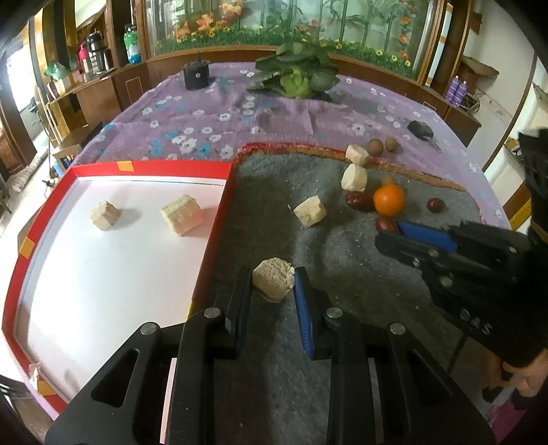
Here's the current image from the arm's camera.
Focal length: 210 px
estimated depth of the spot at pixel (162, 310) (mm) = 130
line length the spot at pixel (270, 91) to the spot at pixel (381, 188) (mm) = 319
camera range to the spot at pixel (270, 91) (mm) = 372
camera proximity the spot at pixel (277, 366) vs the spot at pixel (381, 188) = spot at pixel (277, 366)
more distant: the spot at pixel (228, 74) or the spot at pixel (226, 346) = spot at pixel (228, 74)
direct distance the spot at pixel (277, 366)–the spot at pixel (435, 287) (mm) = 108
